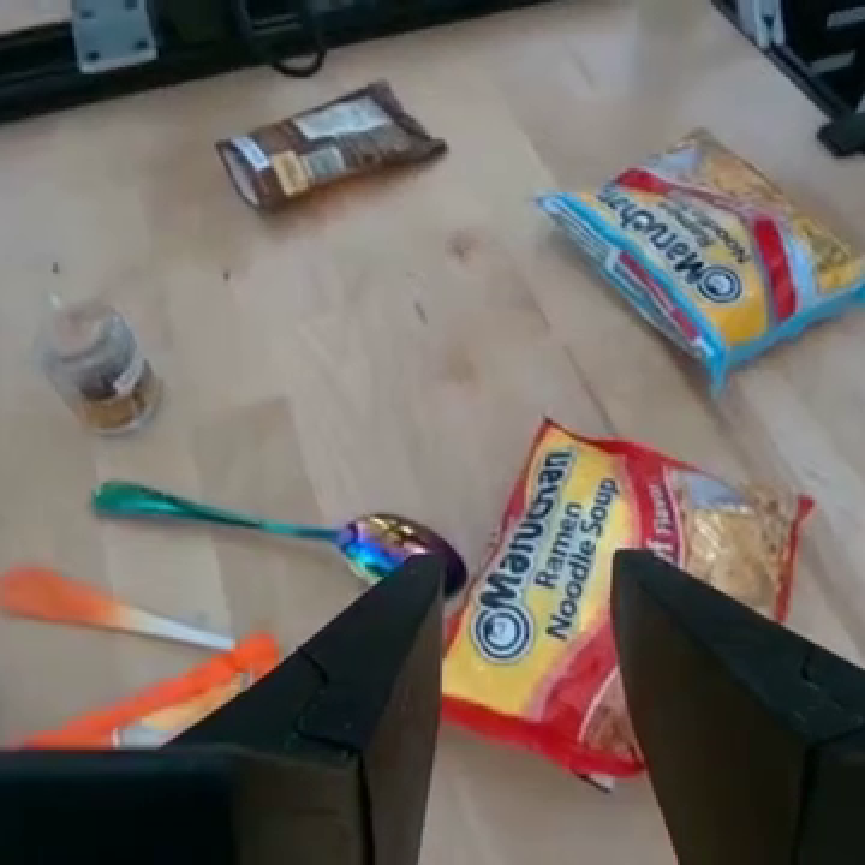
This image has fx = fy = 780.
A gripper closing on the small jar needs an opening of about 4 centimeters.
In the real world, the longest dimension of the small jar is about 6 centimeters.
distance from the small jar at (97, 368) to the red Maruchan ramen pack at (611, 496) is roughly 23 centimeters
From where the picture was taken, the red Maruchan ramen pack at (611, 496) is about 30 centimeters away.
